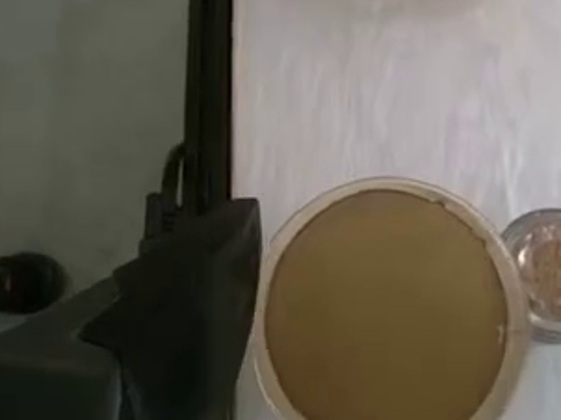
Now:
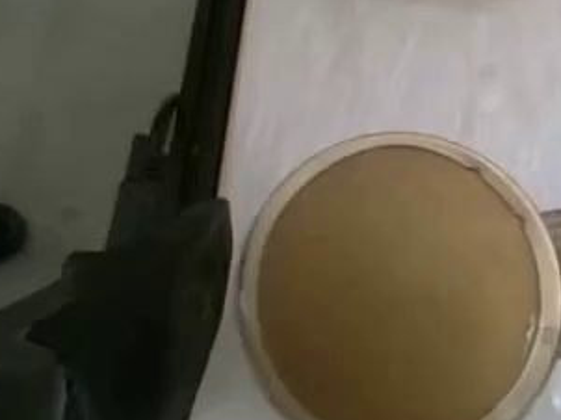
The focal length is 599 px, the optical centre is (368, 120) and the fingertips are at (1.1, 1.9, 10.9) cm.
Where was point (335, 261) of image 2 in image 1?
[330, 299]
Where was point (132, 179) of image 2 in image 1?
[151, 235]
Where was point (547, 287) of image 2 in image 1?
[511, 296]
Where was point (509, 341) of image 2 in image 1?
[484, 348]
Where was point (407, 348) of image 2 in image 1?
[398, 367]
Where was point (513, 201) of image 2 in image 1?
[475, 226]
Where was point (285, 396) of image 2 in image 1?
out of view
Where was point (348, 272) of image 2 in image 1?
[342, 307]
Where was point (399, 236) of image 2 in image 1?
[382, 271]
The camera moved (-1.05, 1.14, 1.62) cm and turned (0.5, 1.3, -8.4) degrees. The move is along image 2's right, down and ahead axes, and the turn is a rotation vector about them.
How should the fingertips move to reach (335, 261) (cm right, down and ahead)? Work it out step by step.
In image 1: (330, 299)
Lens distortion: small
With the camera's turn undone = (330, 299) rotated by (-0.5, -1.3, 8.4) degrees = (290, 297)
Disparity in x = 290 - 335 = -45 px
Pixels from centre = 290 - 368 = -78 px
Depth = (focal length * move right - pixels from centre * move ahead) / disparity = (599 * (-1.05) - (-78) * 1.62) / (-45) = (-628.95 - (-126.36)) / (-45) = -502.59 / (-45) = 11.2 cm
Right of the camera = (x - centre x) * depth / focal length = (335 - 368) * 11.2 / 599 = -0.6 cm
Down from the camera = (y - centre y) * depth / focal length = (261 - 120) * 11.2 / 599 = 2.6 cm
From the fingertips = (right, down, depth) - fingertips = (-0.6, 2.6, 11.2) - (1.1, 1.9, 10.9) = (-1.7, 0.7, 0.3) cm
If I closed now, would that point be between the fingertips? yes
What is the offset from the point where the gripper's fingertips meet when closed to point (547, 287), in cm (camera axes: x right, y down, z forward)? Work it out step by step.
In image 1: (511, 296)
Lens distortion: small
With the camera's turn undone = (511, 296) rotated by (-0.5, -1.3, 8.4) degrees = (470, 319)
Disparity in x = 470 - 547 = -77 px
Pixels from centre = 470 - 368 = 102 px
Depth = (focal length * move right - pixels from centre * move ahead) / disparity = (599 * (-1.05) - 102 * 1.62) / (-77) = (-628.95 - 165.24) / (-77) = -794.19 / (-77) = 10.3 cm
Right of the camera = (x - centre x) * depth / focal length = (547 - 368) * 10.3 / 599 = 3.1 cm
Down from the camera = (y - centre y) * depth / focal length = (287 - 120) * 10.3 / 599 = 2.9 cm
From the fingertips = (right, down, depth) - fingertips = (3.1, 2.9, 10.3) - (1.1, 1.9, 10.9) = (2.0, 1.0, -0.6) cm
If I closed now, would that point be between the fingertips? maybe
